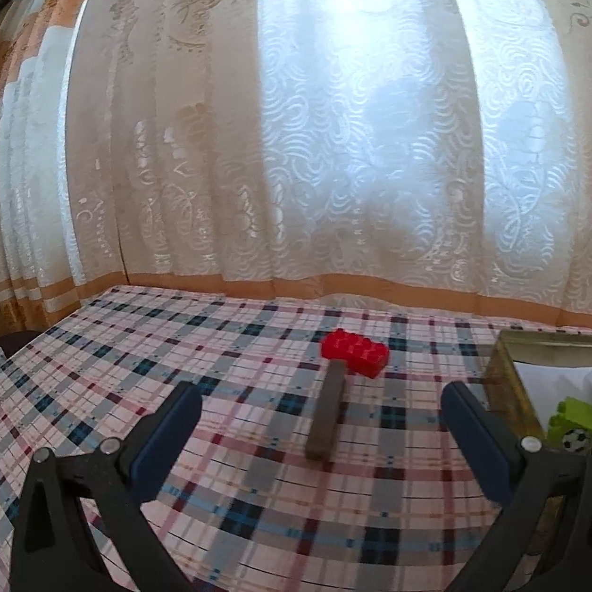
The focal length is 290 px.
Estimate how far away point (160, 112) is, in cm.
30.8
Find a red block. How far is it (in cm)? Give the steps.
Pixel: (364, 356)
Edges: (323, 340), (386, 364)
Size in the image = sqrt((386 - 323)^2 + (364 - 340)^2) = 67 px
True size ≈ 6.6 cm
Distance from the camera = focal length * true size / size in the image = 290 * 6.6 / 67 = 28.6 cm
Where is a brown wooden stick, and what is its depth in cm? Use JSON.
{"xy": [319, 444], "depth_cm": 16.9}
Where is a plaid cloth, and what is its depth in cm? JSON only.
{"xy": [251, 516], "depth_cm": 13.5}
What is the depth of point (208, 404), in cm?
22.2
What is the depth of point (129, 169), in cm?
35.7
